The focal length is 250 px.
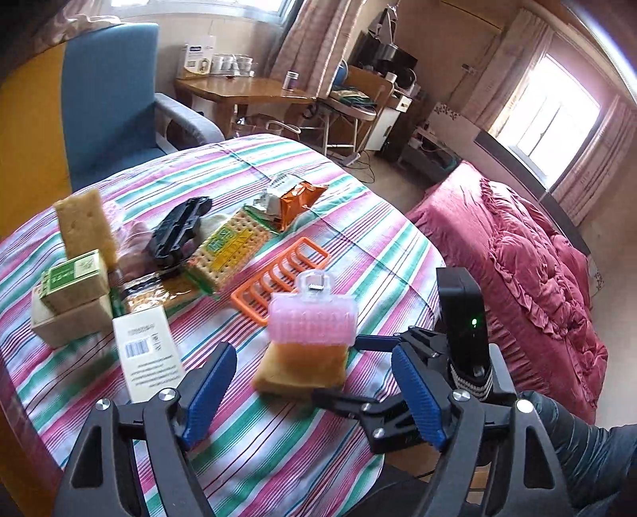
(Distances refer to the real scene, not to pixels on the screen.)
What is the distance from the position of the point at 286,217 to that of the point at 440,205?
70.6 cm

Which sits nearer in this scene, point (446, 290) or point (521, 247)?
point (446, 290)

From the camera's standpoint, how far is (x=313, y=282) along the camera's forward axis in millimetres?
169

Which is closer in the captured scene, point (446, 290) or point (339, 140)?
point (446, 290)

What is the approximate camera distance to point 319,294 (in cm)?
16.6

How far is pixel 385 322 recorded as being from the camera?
0.975 ft

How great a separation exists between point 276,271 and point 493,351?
0.24m

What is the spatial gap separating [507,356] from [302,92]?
58.57 inches

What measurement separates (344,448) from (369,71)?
223.5 cm

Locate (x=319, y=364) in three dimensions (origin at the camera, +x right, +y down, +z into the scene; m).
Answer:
(0.005, 0.066, 0.179)

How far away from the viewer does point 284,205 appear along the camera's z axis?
30.9 centimetres

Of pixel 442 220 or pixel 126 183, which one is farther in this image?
pixel 442 220

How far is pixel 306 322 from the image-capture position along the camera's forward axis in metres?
0.16

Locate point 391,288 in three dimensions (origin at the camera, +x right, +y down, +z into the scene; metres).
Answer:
(0.110, 0.016, 0.336)

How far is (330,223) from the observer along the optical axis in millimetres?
387

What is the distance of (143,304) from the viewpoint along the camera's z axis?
19.8 centimetres

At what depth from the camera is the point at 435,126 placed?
189.0 centimetres
